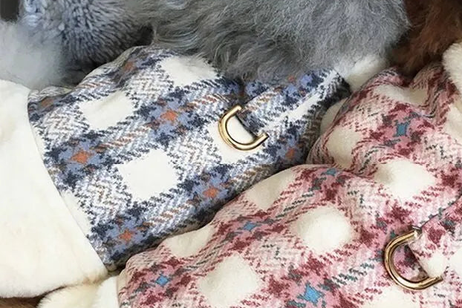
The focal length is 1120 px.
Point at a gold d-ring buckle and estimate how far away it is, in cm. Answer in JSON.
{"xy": [393, 268], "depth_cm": 52.5}
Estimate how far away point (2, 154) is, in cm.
54.7
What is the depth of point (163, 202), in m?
0.57
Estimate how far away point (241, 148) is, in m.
0.58
